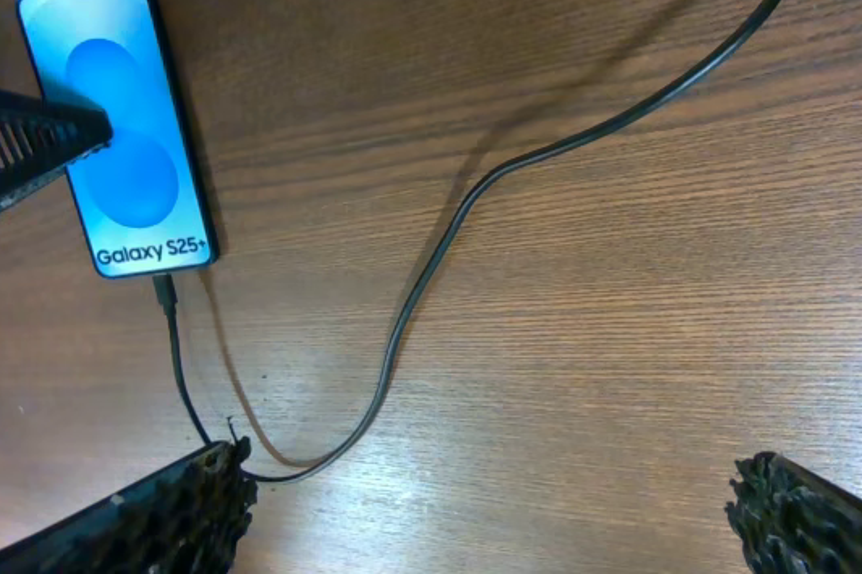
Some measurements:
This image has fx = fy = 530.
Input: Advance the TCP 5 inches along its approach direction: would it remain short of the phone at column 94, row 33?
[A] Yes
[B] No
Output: [A]
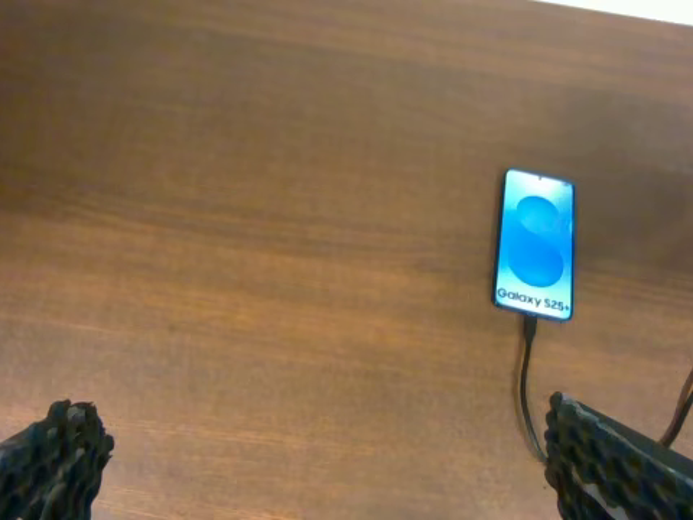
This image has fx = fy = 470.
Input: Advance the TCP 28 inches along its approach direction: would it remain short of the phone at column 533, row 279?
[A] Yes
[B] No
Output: [B]
